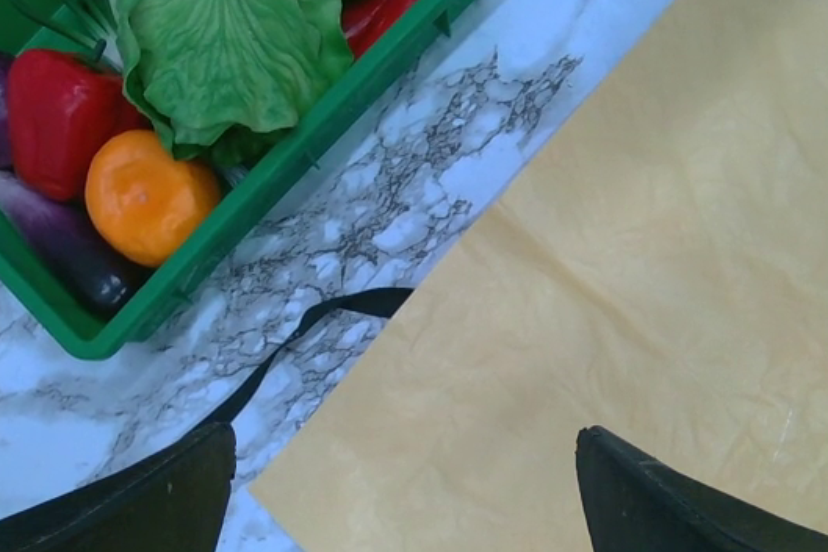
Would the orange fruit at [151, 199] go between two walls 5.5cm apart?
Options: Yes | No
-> No
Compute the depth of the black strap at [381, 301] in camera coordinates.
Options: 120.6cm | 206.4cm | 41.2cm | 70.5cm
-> 41.2cm
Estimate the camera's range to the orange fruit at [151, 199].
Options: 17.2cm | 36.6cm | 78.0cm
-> 36.6cm
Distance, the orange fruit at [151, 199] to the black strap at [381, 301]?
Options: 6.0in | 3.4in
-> 6.0in
